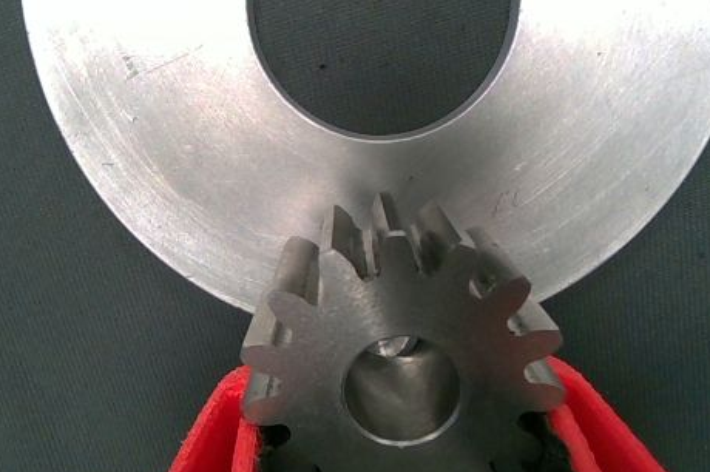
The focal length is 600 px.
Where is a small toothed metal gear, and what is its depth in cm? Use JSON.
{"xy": [409, 363], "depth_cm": 8.7}
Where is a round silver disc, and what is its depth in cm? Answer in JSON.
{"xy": [599, 105], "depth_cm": 11.9}
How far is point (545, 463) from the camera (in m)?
0.08
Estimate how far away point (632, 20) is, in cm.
11.4
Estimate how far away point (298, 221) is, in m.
0.13
